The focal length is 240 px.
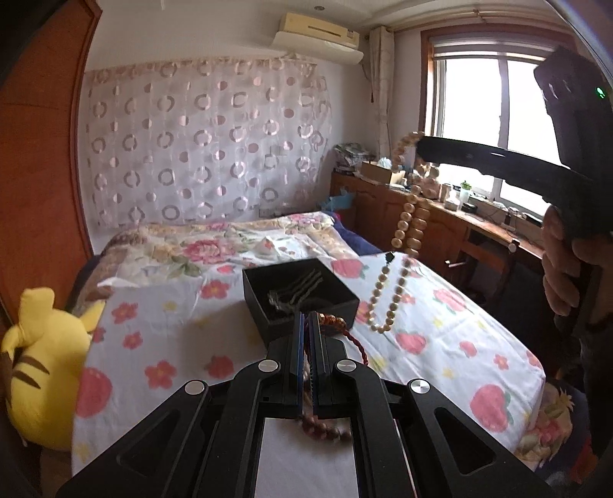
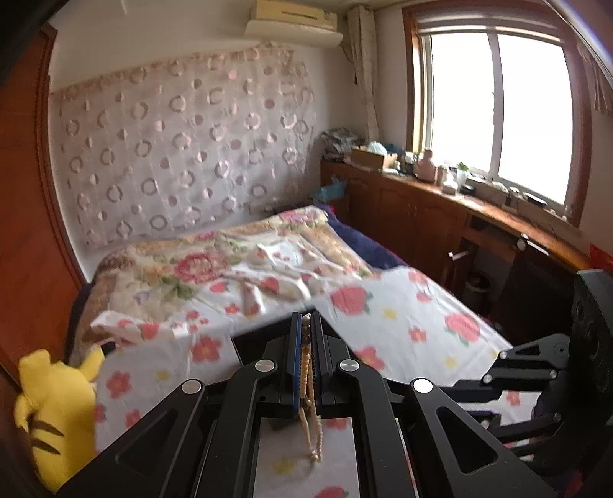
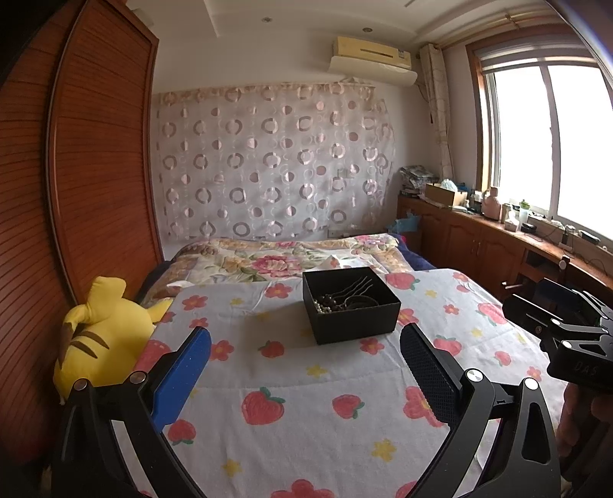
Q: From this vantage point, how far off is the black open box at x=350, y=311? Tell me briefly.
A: 12.1 inches.
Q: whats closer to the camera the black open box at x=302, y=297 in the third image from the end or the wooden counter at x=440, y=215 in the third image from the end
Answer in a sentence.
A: I'd say the black open box.
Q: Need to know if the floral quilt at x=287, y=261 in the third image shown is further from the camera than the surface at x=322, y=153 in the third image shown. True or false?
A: False.
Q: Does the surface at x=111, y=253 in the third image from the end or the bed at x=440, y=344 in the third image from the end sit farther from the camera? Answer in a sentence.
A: The surface at x=111, y=253 in the third image from the end is the more distant one.
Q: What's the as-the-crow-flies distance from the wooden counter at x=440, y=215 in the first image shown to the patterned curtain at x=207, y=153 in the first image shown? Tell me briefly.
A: approx 72.8 inches
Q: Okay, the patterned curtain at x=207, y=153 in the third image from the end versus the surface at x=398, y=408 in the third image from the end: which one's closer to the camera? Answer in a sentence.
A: That's the surface at x=398, y=408 in the third image from the end.
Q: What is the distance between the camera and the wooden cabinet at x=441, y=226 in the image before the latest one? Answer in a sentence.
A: The wooden cabinet at x=441, y=226 in the image before the latest one sits about 50.5 inches away.
